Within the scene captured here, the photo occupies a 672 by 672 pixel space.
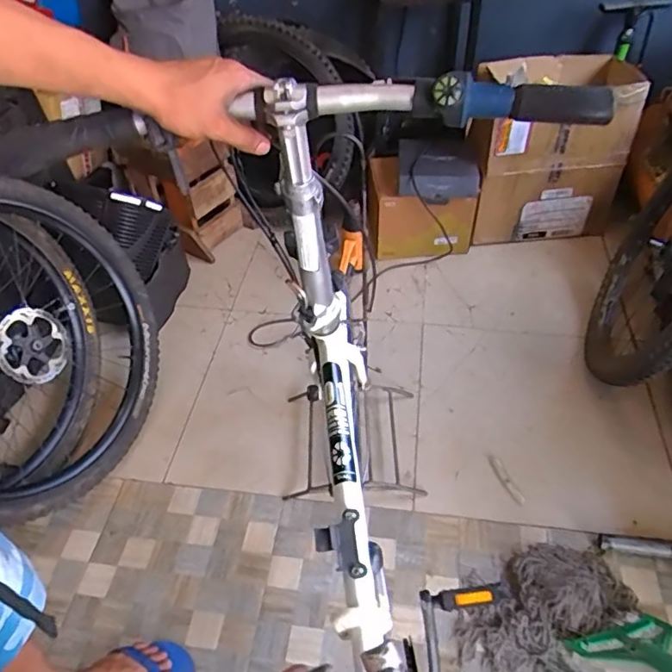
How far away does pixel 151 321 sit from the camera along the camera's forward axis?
55.49 inches

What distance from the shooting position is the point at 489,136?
1.479 meters

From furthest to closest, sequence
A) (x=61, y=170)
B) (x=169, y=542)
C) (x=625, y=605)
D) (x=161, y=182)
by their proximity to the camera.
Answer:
(x=161, y=182) > (x=61, y=170) > (x=169, y=542) > (x=625, y=605)

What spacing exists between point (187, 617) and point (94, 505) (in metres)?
0.360

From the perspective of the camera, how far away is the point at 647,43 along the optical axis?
1.759 meters

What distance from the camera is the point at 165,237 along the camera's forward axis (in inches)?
62.42

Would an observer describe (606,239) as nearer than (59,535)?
No

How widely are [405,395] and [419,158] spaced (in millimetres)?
735

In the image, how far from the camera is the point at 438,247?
167.7 cm

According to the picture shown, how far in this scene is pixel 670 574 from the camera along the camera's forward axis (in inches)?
42.64

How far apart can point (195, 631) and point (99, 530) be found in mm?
337

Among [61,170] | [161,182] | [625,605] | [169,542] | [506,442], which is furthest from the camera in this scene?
[161,182]

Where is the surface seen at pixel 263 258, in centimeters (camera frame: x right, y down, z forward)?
(-24.8, -26.3, 184.5)

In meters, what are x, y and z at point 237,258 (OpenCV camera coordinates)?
(-0.335, -0.264, 1.836)

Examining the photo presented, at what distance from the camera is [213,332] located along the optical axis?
1.613 metres

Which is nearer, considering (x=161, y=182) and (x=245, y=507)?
(x=245, y=507)

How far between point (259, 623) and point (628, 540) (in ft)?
2.523

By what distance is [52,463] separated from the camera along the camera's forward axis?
48.09 inches

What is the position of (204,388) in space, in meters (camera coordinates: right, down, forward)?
(-0.364, 0.147, 1.498)

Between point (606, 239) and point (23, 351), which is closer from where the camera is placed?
point (23, 351)

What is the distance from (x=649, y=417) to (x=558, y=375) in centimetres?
22.9

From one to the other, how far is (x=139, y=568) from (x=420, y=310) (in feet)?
3.285

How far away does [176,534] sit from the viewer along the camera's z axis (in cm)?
120.0
